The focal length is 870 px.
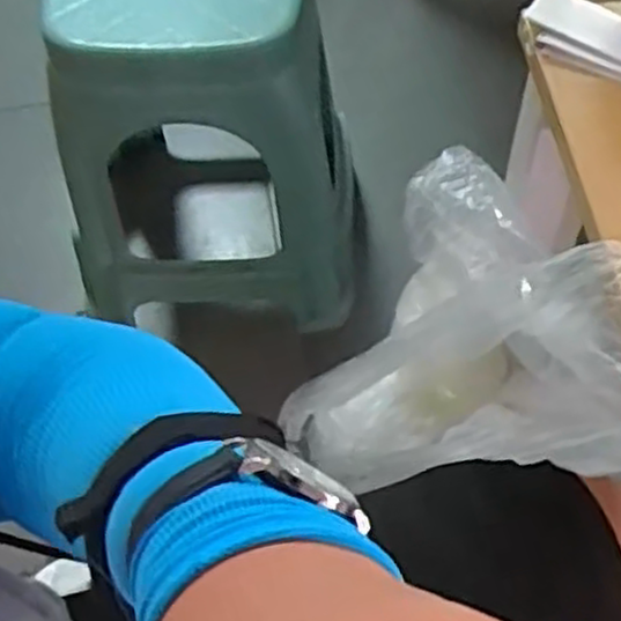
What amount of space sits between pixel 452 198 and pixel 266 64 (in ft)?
1.532

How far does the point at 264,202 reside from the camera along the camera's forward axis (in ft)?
4.872

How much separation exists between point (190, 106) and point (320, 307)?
35.6cm

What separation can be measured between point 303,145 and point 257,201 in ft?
1.362

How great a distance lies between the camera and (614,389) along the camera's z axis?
43.1 centimetres

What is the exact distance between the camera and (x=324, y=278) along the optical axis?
3.995ft

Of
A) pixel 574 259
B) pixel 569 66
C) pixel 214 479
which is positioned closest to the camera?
pixel 214 479

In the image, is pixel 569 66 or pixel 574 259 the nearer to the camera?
pixel 574 259

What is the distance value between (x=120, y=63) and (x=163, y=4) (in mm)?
135

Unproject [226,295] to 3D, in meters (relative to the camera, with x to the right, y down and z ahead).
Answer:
(-0.119, -0.021, 1.250)

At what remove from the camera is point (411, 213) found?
69.0cm

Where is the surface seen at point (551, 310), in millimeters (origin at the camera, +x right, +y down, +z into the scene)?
(136, 0, 484)

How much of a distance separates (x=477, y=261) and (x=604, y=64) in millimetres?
158

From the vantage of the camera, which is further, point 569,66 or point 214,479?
point 569,66

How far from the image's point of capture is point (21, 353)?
37.2 cm

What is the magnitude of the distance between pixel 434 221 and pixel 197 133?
0.976m

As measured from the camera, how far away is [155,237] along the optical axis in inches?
61.20

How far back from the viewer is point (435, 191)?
62.5cm

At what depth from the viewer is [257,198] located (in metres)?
1.486

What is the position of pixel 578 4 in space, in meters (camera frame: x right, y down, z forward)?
(0.177, -0.202, 0.565)

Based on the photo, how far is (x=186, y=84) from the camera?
1011mm

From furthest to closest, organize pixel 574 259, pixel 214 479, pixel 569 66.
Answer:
1. pixel 569 66
2. pixel 574 259
3. pixel 214 479
